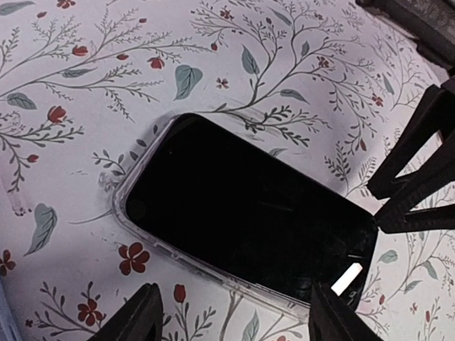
how far left right up down to get on the phone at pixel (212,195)
=> 0.012m to the left, then 0.006m up
